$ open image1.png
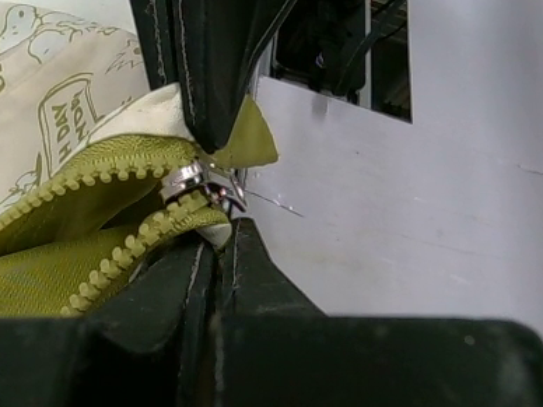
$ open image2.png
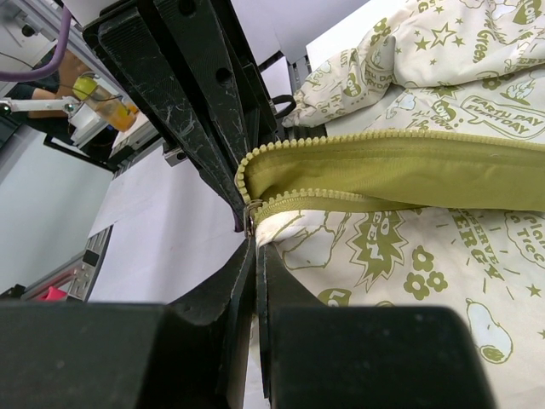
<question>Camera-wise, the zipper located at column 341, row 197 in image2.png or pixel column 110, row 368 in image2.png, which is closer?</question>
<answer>pixel column 110, row 368 in image2.png</answer>
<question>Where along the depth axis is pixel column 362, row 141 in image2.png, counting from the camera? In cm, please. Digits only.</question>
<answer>15.8</answer>
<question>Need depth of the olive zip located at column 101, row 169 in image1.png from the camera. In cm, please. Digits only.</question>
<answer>12.0</answer>
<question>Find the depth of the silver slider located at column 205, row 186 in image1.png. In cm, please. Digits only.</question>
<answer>11.9</answer>
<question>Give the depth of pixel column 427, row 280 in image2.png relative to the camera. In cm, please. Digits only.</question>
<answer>21.3</answer>
